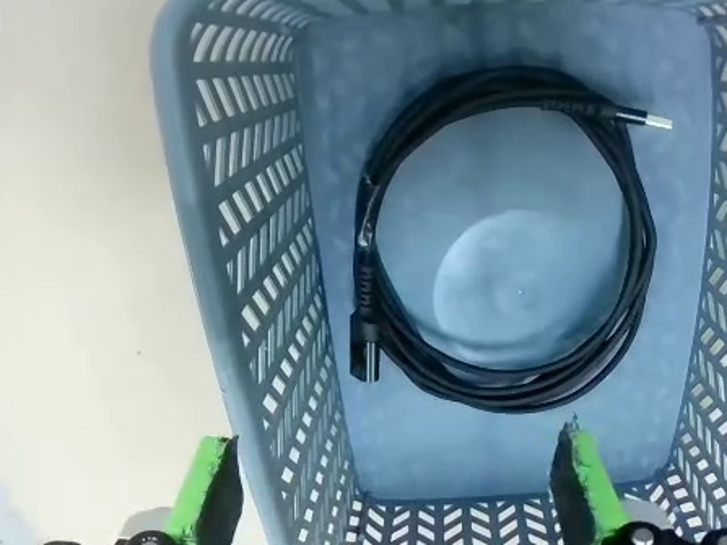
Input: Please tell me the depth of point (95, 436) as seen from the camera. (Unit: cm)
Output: approx. 36.7 cm
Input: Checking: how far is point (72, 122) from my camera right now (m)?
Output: approx. 0.283 m
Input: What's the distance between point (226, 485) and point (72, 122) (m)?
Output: approx. 0.235 m
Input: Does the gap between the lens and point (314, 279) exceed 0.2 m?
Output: yes
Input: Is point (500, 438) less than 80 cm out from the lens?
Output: yes
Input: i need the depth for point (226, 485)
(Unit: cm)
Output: approx. 13.3 cm
